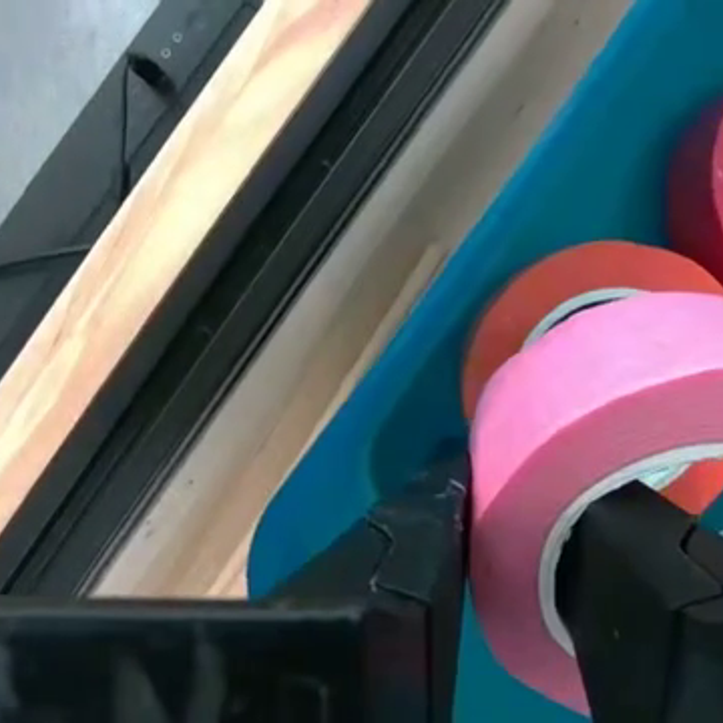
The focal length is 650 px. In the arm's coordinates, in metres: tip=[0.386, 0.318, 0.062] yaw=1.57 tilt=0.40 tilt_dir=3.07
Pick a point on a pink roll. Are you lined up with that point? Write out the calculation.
Pink roll: at (673, 380)
Where the gripper would land: (508, 480)
Error right in the picture ≈ 0.016 m
Error up in the picture ≈ 0.016 m
Picture right, in the arm's axes = (cos(yaw), sin(yaw)) = (cos(1.57), sin(1.57)) = (0.001, 1.000)
Picture up, in the arm's axes = (-sin(yaw), cos(yaw)) = (-1.000, 0.001)
Move = error right * picture right + error up * picture up = 0.016 * (0.001, 1.000) + 0.016 * (-1.000, 0.001) = (-0.016, 0.016) m
Goal = tip + move = (0.386, 0.318) + (-0.016, 0.016) = (0.370, 0.334) m
Length of the move = sqrt((-0.016)^2 + 0.016^2) = 0.023 m
Lined up (within 0.02 m)? 0.023 >= 0.02, so no
